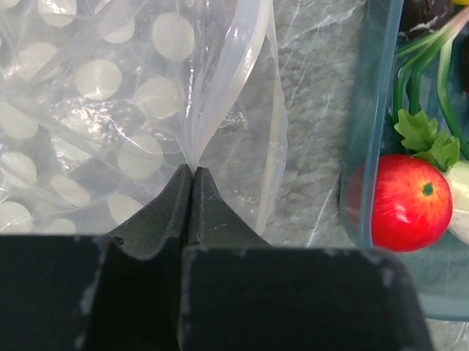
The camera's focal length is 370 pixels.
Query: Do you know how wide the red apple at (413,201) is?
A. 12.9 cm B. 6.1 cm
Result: B
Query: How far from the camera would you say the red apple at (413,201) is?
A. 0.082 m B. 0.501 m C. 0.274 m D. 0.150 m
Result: C
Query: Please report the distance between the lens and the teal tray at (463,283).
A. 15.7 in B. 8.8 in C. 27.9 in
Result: A
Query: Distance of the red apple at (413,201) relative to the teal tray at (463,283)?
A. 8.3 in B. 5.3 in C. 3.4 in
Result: A
